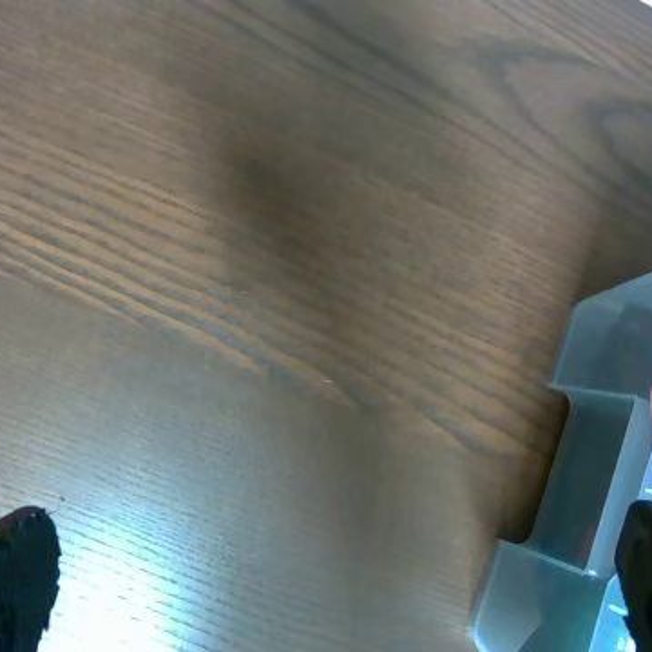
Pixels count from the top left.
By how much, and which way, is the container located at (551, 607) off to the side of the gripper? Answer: Right 122 millimetres.
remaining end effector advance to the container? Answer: 143 millimetres.
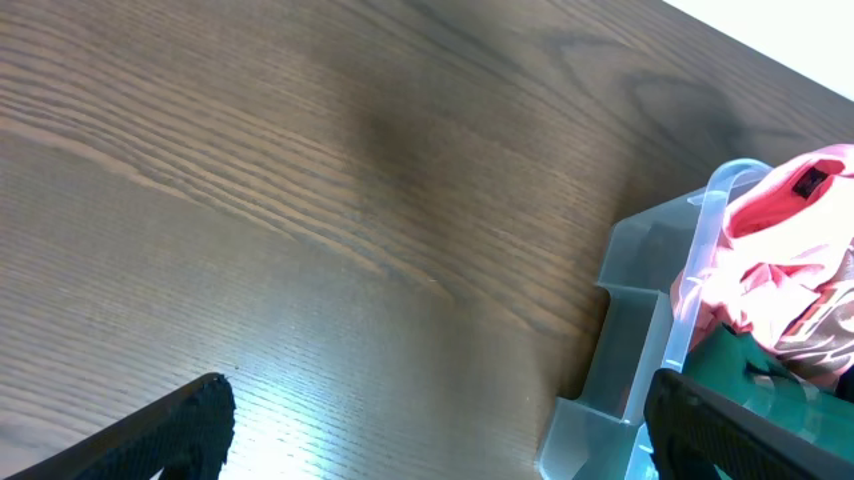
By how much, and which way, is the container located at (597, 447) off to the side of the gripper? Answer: Right 119 millimetres.
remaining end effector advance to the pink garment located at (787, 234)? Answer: 150 millimetres.
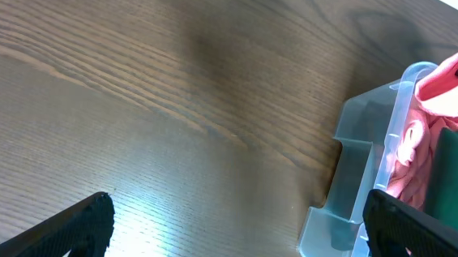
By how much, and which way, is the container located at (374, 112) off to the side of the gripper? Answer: Right 175 millimetres.
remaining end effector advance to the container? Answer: 219 millimetres.
